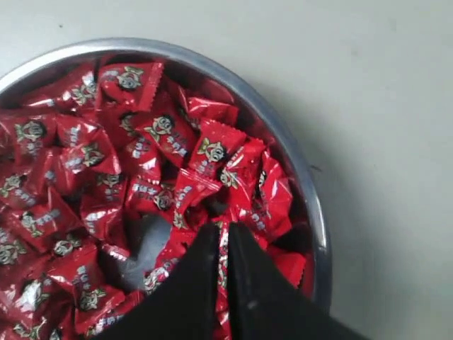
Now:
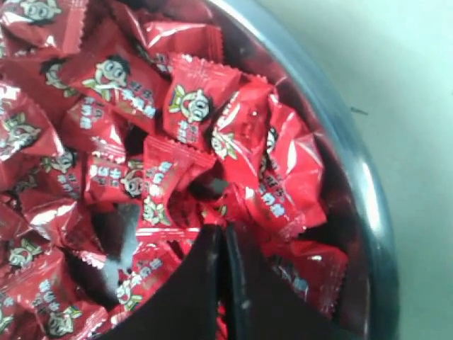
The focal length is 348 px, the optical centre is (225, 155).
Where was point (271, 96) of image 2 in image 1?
[264, 152]
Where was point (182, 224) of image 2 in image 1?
[195, 229]
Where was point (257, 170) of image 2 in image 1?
[250, 197]
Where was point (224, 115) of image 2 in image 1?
[232, 160]
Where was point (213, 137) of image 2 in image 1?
[222, 173]
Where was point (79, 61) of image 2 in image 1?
[144, 115]
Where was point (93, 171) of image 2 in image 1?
[136, 188]
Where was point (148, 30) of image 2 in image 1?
[190, 102]
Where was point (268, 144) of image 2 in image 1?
[260, 181]
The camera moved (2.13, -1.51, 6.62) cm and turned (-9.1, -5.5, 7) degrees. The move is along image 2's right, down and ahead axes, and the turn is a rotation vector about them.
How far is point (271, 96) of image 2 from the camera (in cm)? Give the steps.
Match in image 1: (264, 152)
Lens distortion: small
Corrected for the turn = (264, 152) rotated by (9.1, 5.5, -7) degrees = (295, 89)
Disparity in x = 295 - 271 = 24 px
Pixels from centre = 295 - 225 = 70 px
Depth = (focal length * move right - pixels from centre * move ahead) / disparity = (348 * 2.13 - 70 * 6.62) / 24 = (741.24 - 463.4) / 24 = 277.84 / 24 = 11.6 cm
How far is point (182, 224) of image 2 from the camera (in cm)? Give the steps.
Match in image 1: (195, 229)
Lens distortion: small
Corrected for the turn = (195, 229) rotated by (9.1, 5.5, -7) degrees = (234, 174)
Disparity in x = 234 - 182 = 52 px
Pixels from centre = 234 - 225 = 9 px
Depth = (focal length * move right - pixels from centre * move ahead) / disparity = (348 * 2.13 - 9 * 6.62) / 52 = (741.24 - 59.58) / 52 = 681.66 / 52 = 13.1 cm
